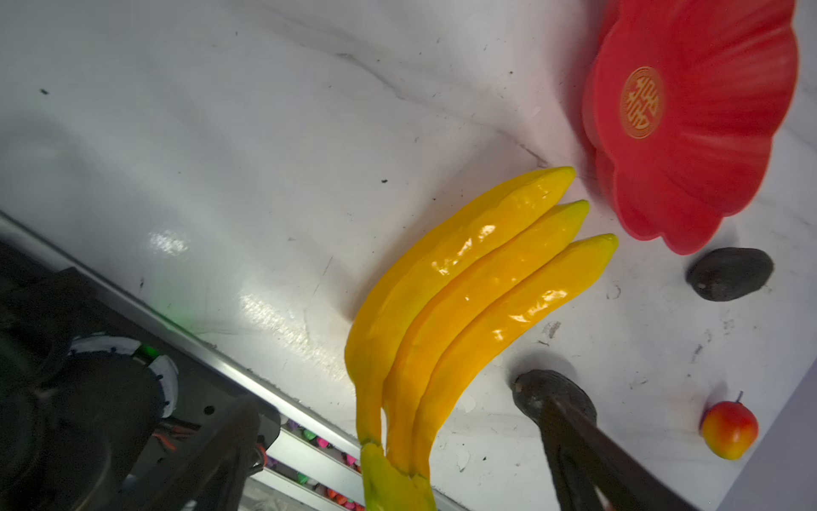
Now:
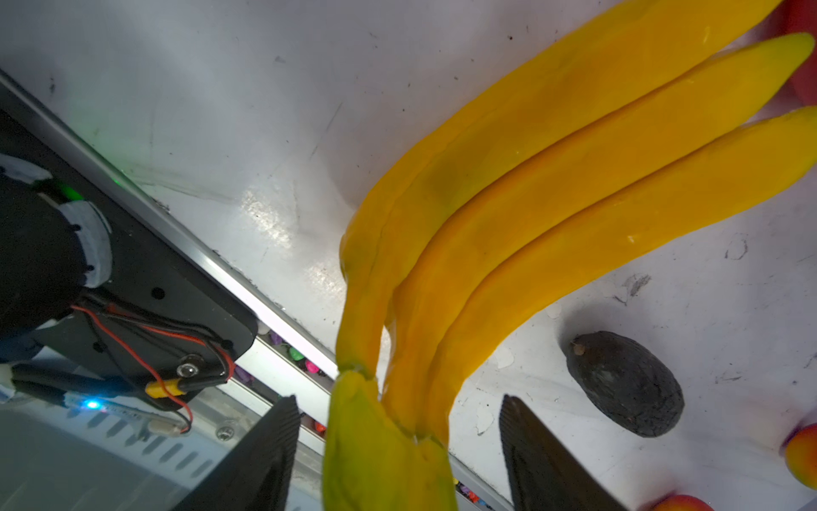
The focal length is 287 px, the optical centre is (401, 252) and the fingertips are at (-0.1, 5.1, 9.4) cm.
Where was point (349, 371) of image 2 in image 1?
[368, 443]
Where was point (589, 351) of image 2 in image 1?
[524, 388]
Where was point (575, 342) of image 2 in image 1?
[516, 381]
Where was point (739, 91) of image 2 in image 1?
[560, 231]
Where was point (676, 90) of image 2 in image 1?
[528, 234]
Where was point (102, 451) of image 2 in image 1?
out of view
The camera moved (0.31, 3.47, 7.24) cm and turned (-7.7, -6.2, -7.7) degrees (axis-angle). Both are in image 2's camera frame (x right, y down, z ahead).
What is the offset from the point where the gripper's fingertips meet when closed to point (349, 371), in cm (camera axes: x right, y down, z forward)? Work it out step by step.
Same point in image 1: (368, 443)
Lens distortion: small
With the camera's turn undone = (368, 443) rotated by (7.7, 6.2, 7.7) degrees = (380, 387)
Parallax in x = 380 − 349 = 31 px
Pixels from centre = 380 − 401 = -21 px
Depth = (focal length × move right − pixels from centre × move ahead) / parallax = (287 × 0.31 − (-21) × 7.24) / 31 = (88.97 − (-152.04)) / 31 = 241.01 / 31 = 7.8 cm
Right of the camera ≈ -1.4 cm
Down from the camera ≈ 3.0 cm
Offset = (right, down, depth) − fingertips = (-1.4, 3.0, 7.8) − (-0.1, 5.1, 9.4) = (-1.3, -2.1, -1.6) cm
Would closing now pinch that exact spot? no
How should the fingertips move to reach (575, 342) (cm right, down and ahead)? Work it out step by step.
Same point in image 1: (516, 381)
Lens distortion: small
With the camera's turn undone = (516, 381) rotated by (7.7, 6.2, 7.7) degrees = (530, 358)
Parallax in x = 530 − 575 = -45 px
Pixels from centre = 530 − 401 = 129 px
Depth = (focal length × move right − pixels from centre × move ahead) / parallax = (287 × 0.31 − 129 × 7.24) / (-45) = (88.97 − 933.96) / (-45) = -844.99 / (-45) = 18.8 cm
Right of the camera ≈ 11.4 cm
Down from the camera ≈ 5.5 cm
Offset = (right, down, depth) − fingertips = (11.4, 5.5, 18.8) − (-0.1, 5.1, 9.4) = (11.5, 0.4, 9.4) cm
Would closing now pinch that exact spot? no
